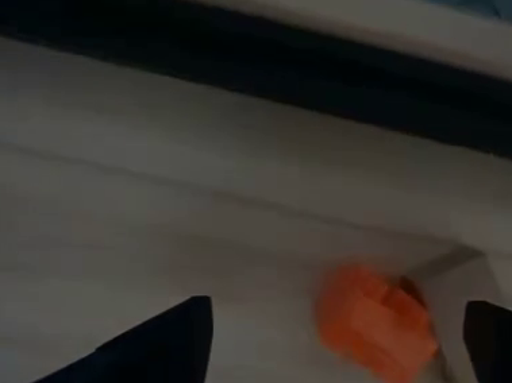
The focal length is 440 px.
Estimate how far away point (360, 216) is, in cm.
15.2
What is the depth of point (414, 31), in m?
0.14
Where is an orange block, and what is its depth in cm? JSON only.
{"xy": [372, 317], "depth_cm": 12.8}
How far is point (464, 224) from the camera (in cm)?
15.4
